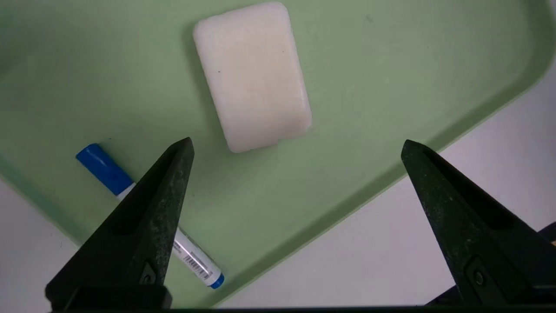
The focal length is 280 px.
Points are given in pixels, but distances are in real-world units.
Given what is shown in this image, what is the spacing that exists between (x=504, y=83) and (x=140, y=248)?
276 mm

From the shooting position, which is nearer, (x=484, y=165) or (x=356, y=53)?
(x=356, y=53)

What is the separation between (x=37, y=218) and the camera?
8.50 inches

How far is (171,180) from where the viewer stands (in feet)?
0.316

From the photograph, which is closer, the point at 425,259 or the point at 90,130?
the point at 90,130

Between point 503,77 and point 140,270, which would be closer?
point 140,270

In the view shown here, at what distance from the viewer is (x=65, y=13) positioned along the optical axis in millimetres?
184

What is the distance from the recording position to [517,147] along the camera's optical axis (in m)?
0.238

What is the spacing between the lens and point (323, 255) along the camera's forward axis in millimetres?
246

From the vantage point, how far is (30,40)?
0.186 m

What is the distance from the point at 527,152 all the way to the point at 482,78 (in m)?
0.082

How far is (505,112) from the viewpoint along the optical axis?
22.9 cm

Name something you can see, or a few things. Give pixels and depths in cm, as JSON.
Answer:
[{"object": "blue-capped white marker", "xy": [104, 170], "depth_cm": 19.5}, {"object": "white soap bar", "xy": [252, 76], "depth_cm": 17.7}]

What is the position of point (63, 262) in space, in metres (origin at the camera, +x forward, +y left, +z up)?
(0.227, 0.175, -0.085)

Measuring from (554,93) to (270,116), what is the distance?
237 mm

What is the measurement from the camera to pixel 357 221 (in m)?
0.242

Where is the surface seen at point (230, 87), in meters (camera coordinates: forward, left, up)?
(0.178, 0.030, 0.045)

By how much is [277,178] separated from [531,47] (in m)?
0.223
